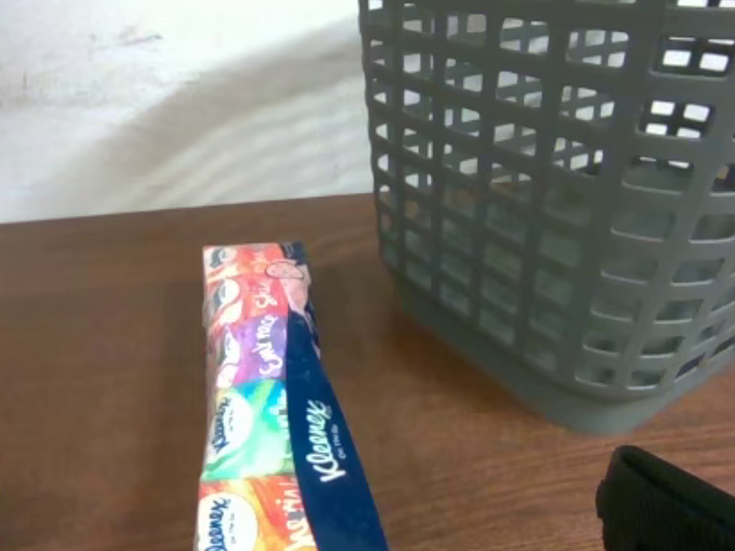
the basket at 628,113 side relative to gripper (left/right) ... Right
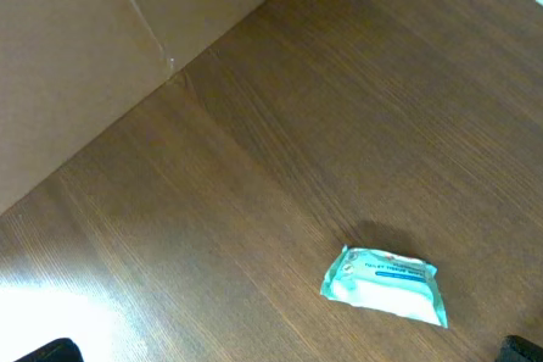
the teal wipes packet at 381,280 side relative to gripper (left/right) ... Right
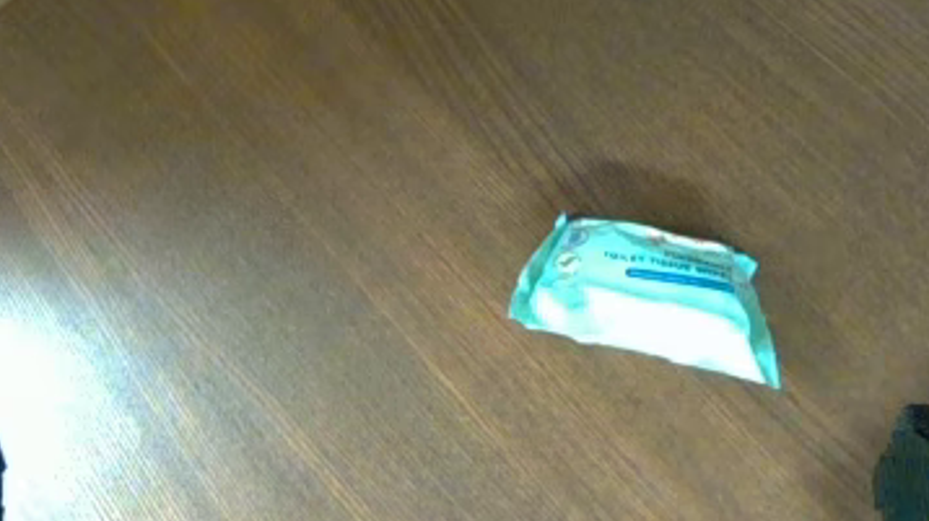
the teal wipes packet at 639,289 side relative to gripper (left/right) ... Right
